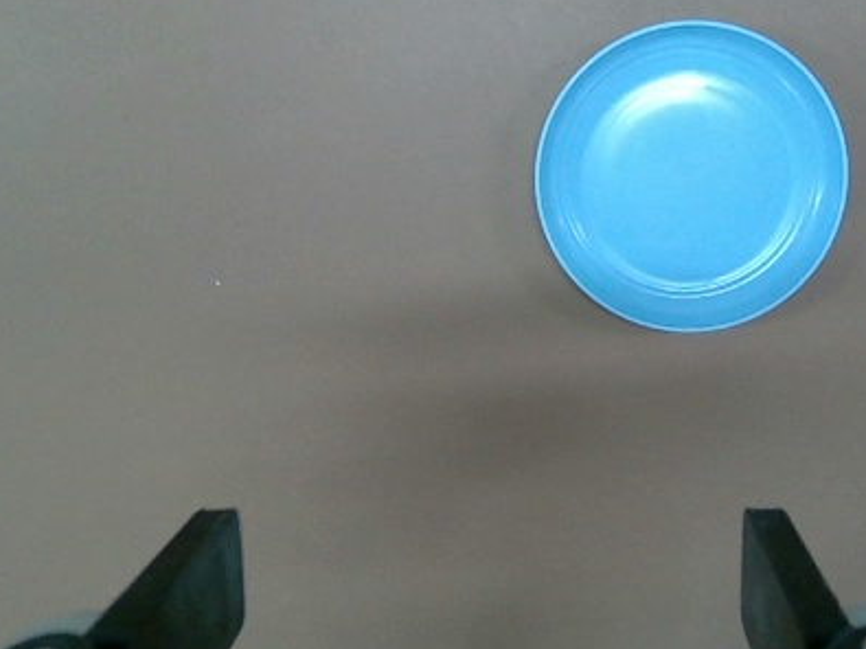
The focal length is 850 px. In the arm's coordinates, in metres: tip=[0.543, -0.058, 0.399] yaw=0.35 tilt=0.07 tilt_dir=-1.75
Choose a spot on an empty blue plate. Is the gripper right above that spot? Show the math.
Empty blue plate: pixel (693, 174)
Where the gripper would land: (553, 215)
Error right in the image ≈ 0.091 m
Error up in the image ≈ 0.023 m
Image right, in the arm's axes = (cos(yaw), sin(yaw)) = (cos(0.35), sin(0.35)) = (0.939, 0.343)
Image up, in the arm's axes = (-sin(yaw), cos(yaw)) = (-0.343, 0.939)
Move = error right × image right + error up × image up = 0.091 × (0.939, 0.343) + 0.023 × (-0.343, 0.939) = (0.078, 0.053) m
New position = tip + move = (0.543, -0.058) + (0.078, 0.053) = (0.621, -0.005) m
Distance to move = √(0.078² + 0.053²) = 0.094 m
Lined up (within 0.02 m)? 0.094 ≥ 0.02, so no
